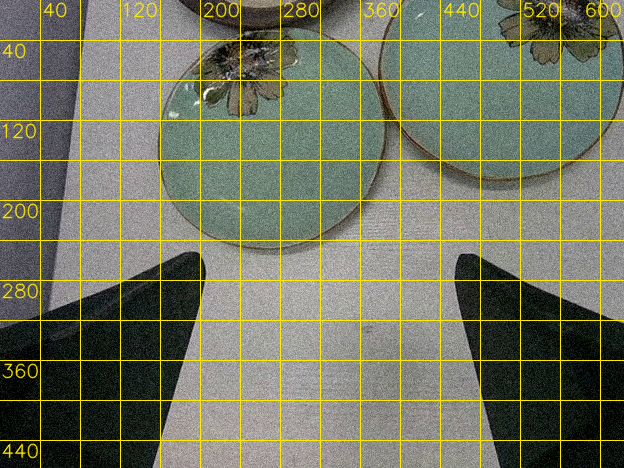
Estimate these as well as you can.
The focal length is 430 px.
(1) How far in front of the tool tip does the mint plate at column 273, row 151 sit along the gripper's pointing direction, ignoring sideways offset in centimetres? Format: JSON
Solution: {"value_cm": 19.6}
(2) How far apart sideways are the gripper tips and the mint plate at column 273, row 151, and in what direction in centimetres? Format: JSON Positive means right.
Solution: {"right_cm": -5.8}
